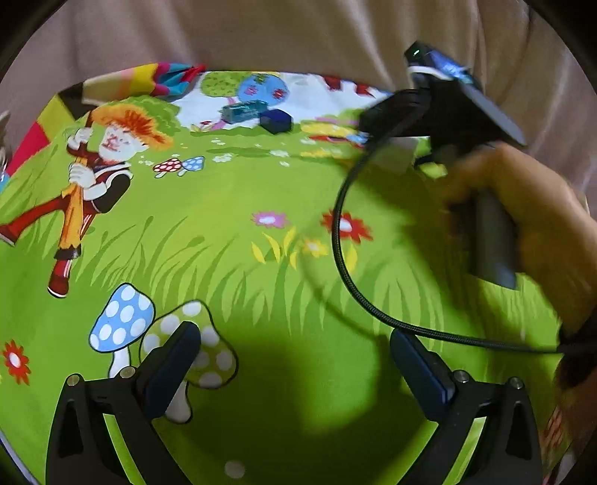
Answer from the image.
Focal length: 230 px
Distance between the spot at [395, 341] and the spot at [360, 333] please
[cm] 2.1 centimeters.
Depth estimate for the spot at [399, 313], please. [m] 0.128 meters.
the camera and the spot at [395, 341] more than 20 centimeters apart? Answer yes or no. No.
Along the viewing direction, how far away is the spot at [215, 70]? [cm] 33.5 centimeters.
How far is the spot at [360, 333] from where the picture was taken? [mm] 119 millimeters.
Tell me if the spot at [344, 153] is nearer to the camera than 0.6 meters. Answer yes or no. Yes.
